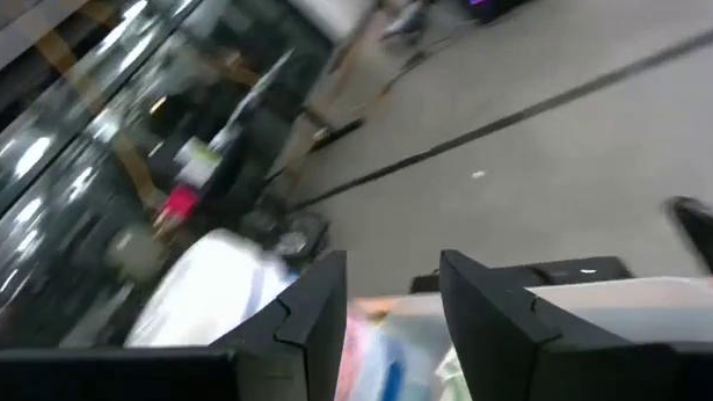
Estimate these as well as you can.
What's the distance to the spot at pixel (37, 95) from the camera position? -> 301 cm.
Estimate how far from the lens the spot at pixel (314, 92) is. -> The spot at pixel (314, 92) sits about 449 cm away.
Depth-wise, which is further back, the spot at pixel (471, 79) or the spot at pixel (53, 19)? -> The spot at pixel (53, 19) is further.
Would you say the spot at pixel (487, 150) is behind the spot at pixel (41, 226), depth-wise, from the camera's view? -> No
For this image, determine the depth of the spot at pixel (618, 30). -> The depth is 156 cm.
